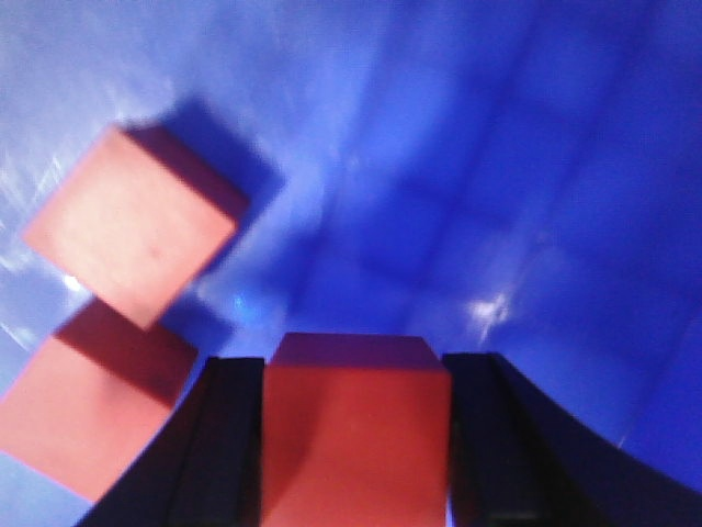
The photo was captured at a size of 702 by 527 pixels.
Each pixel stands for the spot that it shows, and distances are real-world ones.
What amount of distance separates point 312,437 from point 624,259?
0.14 m

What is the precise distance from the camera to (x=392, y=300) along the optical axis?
0.18 m

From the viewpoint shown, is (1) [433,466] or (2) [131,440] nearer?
(1) [433,466]

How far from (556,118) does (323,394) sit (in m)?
0.13

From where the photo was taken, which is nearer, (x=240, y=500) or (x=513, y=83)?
(x=240, y=500)

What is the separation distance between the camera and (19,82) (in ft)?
0.51

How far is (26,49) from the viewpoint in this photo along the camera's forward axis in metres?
0.15

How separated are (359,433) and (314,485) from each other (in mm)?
12

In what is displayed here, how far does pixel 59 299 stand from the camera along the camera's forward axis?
17.1cm

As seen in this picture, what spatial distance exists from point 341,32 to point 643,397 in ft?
0.54

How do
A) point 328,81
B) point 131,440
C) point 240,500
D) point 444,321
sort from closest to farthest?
point 240,500, point 131,440, point 328,81, point 444,321

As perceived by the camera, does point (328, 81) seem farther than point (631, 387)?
No

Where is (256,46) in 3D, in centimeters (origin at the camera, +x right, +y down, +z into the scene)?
(-2.8, -5.8, 16.1)

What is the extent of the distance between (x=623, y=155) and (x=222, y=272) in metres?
0.14

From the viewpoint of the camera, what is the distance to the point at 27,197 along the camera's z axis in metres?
0.16

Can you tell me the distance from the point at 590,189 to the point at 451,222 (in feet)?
0.15

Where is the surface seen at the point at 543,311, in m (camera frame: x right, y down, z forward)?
(0.066, 0.023, 0.189)

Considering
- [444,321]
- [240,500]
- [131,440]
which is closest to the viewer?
[240,500]

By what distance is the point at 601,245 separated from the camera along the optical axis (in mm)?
185

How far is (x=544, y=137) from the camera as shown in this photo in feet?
0.58

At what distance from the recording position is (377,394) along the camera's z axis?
9.4cm

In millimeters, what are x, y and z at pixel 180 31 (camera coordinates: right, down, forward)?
(-49, -62, 157)

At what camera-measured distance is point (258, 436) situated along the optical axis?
3.72 inches
